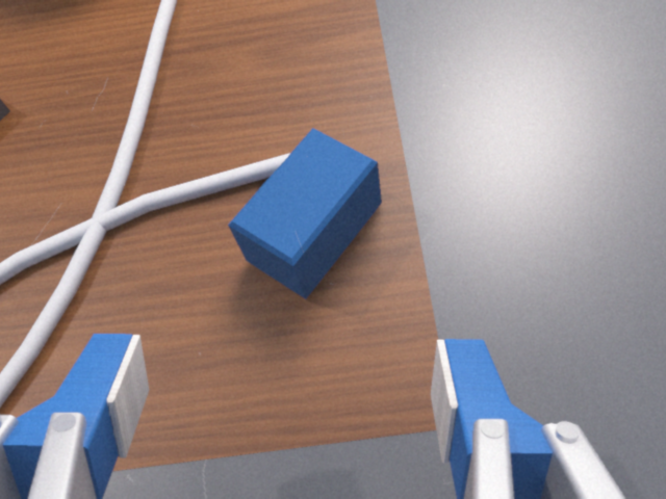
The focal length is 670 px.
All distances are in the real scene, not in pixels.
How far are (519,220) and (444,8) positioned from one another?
0.11m

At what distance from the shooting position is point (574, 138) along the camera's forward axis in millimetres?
253

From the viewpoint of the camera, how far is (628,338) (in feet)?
0.71

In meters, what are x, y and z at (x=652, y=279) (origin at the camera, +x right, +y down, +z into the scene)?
(0.106, 0.010, 0.224)

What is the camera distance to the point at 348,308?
0.760 ft

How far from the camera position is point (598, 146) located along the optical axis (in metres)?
0.25

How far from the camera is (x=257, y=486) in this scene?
20.7 cm

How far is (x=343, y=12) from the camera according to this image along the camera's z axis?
11.75 inches

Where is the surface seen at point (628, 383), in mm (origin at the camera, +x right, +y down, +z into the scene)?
(91, 41, 209)

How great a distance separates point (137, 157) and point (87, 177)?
2.1 centimetres

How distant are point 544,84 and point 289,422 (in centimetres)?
16.4

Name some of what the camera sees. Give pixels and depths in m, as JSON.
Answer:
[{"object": "block", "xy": [308, 211], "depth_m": 0.218}]

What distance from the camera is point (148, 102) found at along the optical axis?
282 mm

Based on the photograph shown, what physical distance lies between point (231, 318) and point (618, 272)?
5.22 inches

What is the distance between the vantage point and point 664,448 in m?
0.20
